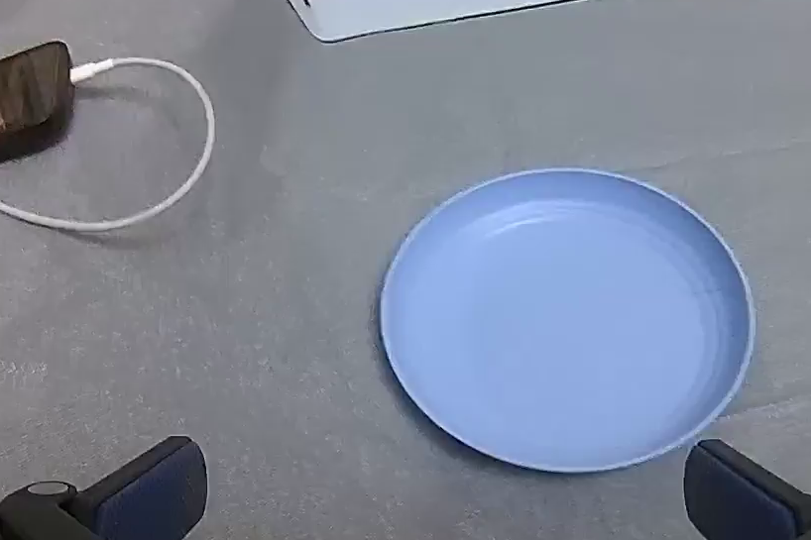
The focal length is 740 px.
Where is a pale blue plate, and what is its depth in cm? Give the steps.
Position in the image: (568, 318)
Endpoints: (381, 321), (753, 321)
Apparent size = 753 - 381 = 372 px
Physical size ~ 19.6 cm
Distance from the camera = focal length * physical size / apparent size = 740 * 19.6 / 372 = 39.0 cm
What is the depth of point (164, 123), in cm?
34.3
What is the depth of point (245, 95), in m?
0.44
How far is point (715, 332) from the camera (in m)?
0.37
